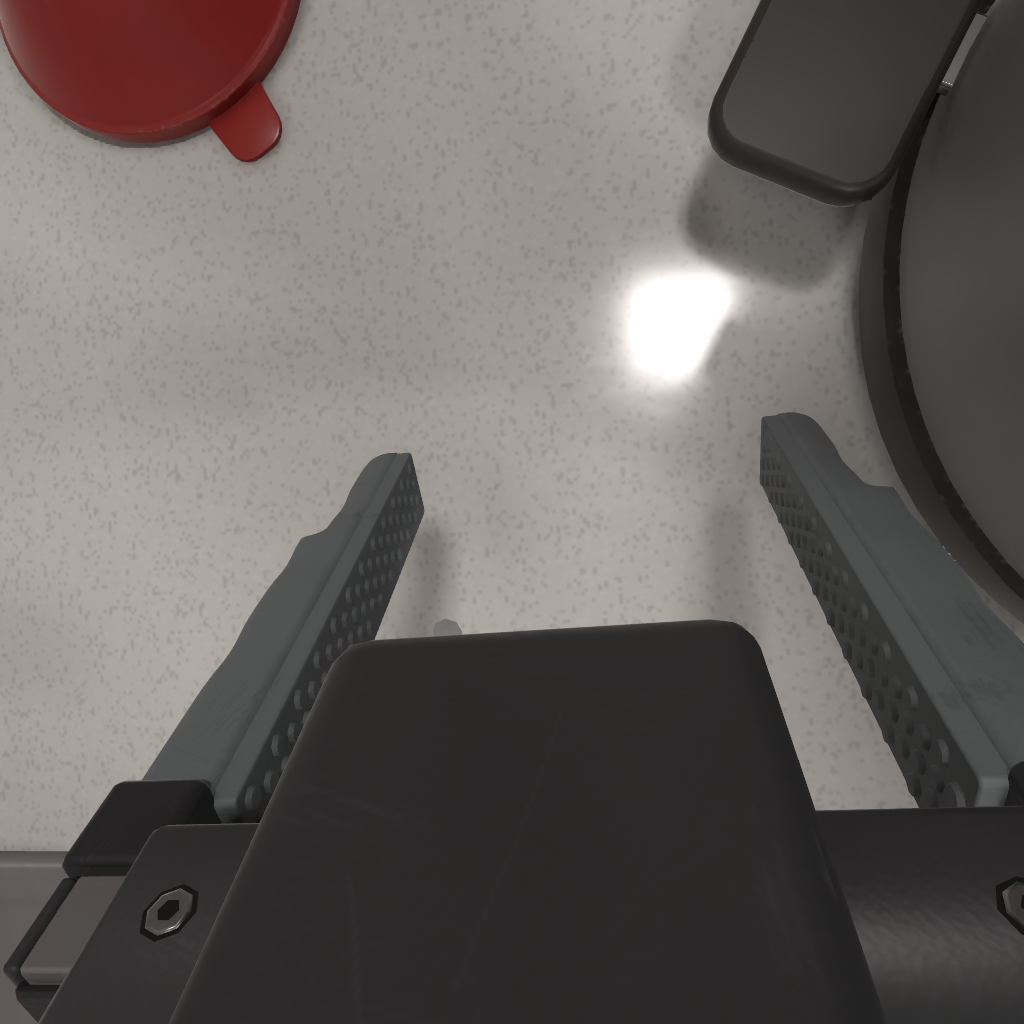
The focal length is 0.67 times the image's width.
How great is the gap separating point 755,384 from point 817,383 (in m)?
0.019

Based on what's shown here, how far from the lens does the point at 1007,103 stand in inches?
5.54

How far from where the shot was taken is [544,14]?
23.0cm

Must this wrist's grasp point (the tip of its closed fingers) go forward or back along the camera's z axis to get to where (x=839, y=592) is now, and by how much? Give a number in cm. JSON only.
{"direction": "back", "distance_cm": 5.6}

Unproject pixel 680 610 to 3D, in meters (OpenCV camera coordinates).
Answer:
(0.054, 0.032, 0.227)

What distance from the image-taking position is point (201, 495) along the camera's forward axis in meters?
0.250

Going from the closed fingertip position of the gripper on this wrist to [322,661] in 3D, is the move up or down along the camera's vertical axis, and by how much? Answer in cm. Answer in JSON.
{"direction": "down", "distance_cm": 3.4}

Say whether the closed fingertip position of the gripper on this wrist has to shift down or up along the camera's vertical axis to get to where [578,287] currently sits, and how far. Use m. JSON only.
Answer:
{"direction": "up", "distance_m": 0.063}

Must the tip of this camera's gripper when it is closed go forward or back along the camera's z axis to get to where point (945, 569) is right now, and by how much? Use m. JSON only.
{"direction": "back", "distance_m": 0.068}

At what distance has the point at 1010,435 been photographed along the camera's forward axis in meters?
0.153

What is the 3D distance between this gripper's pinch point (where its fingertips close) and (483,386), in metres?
0.079

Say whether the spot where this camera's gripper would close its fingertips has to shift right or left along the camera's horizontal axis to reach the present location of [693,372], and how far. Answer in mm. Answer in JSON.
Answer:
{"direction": "right", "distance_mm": 41}

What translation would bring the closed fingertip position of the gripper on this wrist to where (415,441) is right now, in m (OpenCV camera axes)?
(-0.050, -0.013, 0.071)

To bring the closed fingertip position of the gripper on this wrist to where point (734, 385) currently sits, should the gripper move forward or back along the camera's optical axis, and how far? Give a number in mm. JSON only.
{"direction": "forward", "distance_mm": 56}

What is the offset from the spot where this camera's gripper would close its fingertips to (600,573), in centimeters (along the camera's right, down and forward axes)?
(1.2, 3.1, 6.3)

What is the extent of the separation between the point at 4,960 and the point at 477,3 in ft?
1.254

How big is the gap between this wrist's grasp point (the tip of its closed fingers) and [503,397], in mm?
74

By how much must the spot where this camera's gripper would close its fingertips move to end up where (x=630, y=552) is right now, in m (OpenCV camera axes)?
(0.022, 0.024, 0.061)

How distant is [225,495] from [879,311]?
0.218 m

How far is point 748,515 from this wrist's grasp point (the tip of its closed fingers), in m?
0.081
